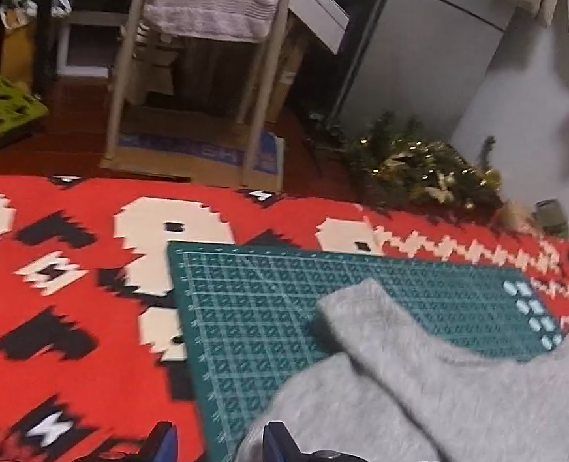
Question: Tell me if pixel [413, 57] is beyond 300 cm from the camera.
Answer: No

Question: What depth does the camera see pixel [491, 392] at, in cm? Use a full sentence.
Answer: The z-distance from the camera to pixel [491, 392] is 24.3 cm.

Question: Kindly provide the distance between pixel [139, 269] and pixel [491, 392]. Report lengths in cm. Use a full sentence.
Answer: The distance from pixel [139, 269] to pixel [491, 392] is 20.3 cm.

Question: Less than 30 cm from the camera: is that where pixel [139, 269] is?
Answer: Yes

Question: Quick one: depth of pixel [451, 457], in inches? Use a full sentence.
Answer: The z-distance from the camera to pixel [451, 457] is 7.8 in.

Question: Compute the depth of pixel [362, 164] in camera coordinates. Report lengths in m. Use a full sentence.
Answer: In camera coordinates, pixel [362, 164] has a depth of 1.488 m.

